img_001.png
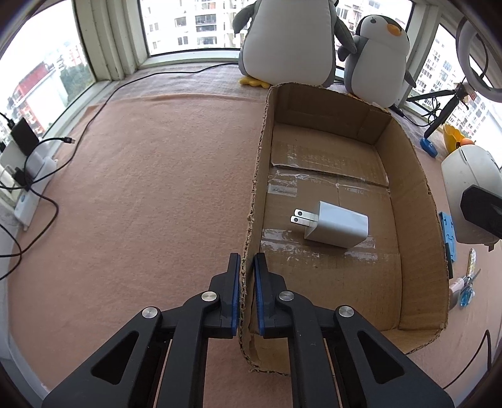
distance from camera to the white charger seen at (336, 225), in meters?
approximately 0.133 metres
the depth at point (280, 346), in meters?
approximately 0.123 metres
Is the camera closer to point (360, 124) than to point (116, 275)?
no
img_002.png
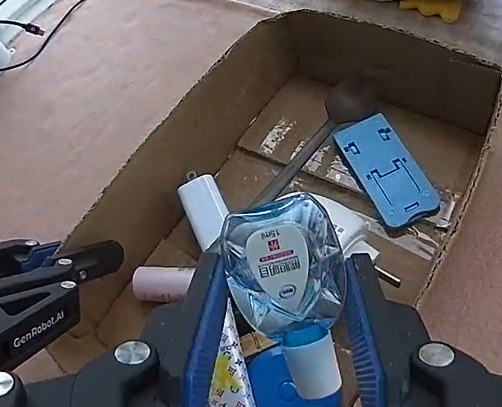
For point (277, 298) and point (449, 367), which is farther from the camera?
point (277, 298)
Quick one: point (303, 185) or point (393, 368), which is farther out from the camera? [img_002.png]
point (303, 185)
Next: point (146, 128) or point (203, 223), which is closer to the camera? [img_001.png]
point (203, 223)
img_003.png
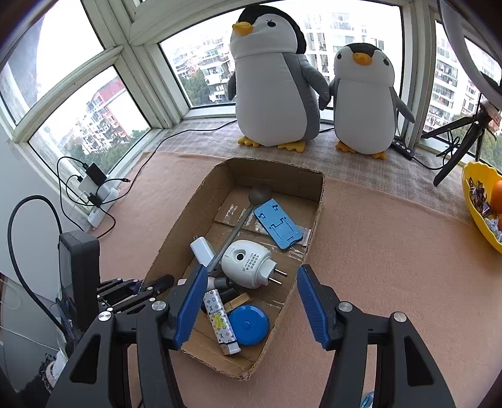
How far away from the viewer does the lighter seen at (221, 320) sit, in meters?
approximately 0.189 metres
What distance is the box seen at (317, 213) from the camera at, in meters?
approximately 0.204 metres
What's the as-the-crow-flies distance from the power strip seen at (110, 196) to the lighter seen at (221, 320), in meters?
approximately 0.461 metres
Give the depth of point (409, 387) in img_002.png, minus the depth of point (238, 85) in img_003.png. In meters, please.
-0.253 metres
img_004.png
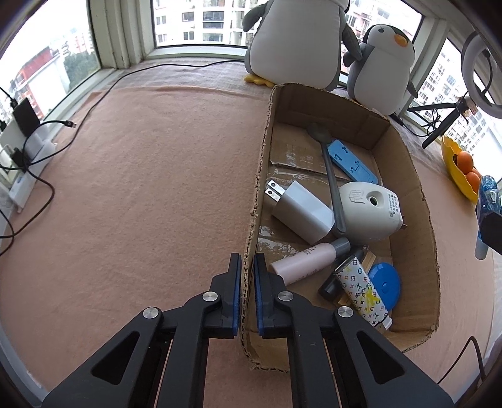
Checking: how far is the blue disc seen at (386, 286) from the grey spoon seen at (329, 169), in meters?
approximately 0.125 metres
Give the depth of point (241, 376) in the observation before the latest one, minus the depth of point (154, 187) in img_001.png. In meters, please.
-0.062 metres
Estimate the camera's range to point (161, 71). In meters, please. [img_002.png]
approximately 0.394 metres
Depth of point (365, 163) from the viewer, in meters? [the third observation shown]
approximately 0.312 metres
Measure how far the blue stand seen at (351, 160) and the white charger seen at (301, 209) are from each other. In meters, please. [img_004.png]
approximately 0.122 metres
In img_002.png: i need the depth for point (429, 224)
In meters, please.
approximately 0.252 metres
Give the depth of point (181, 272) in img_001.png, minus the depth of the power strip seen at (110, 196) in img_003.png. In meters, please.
-0.289 metres
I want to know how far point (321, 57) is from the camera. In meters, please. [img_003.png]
approximately 0.302 metres
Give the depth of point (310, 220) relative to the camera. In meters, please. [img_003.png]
approximately 0.268 metres
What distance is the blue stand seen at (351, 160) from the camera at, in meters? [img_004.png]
approximately 0.204 metres
